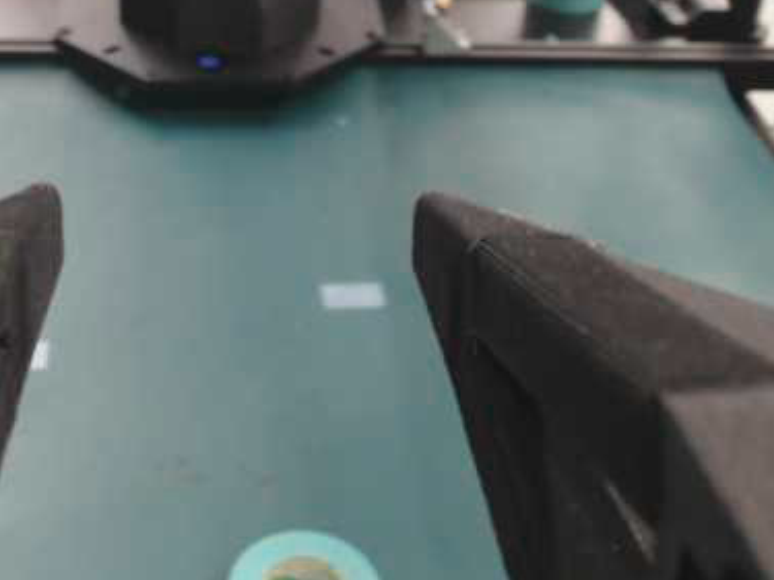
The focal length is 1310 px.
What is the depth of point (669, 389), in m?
0.09
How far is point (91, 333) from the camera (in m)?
0.61
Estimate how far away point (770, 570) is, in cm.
8.6
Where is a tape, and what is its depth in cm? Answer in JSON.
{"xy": [296, 570], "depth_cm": 48.0}
